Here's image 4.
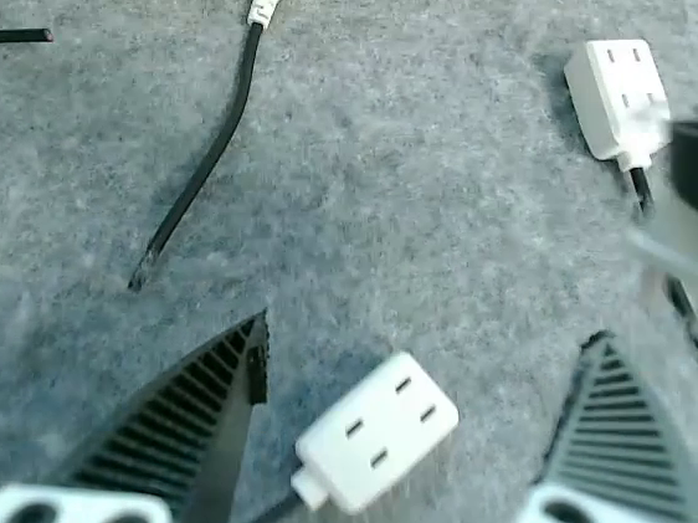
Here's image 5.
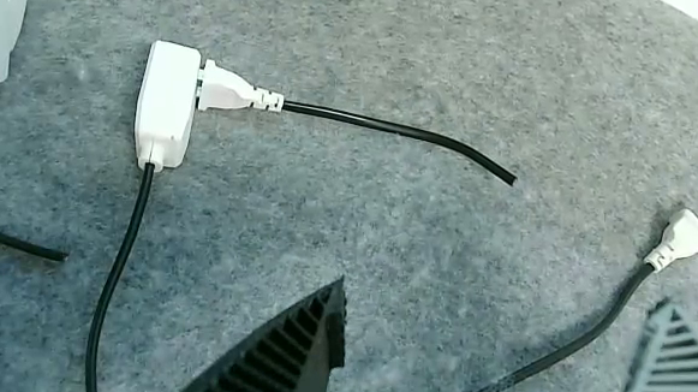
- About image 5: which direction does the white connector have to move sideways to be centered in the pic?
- right
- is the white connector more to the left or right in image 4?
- right
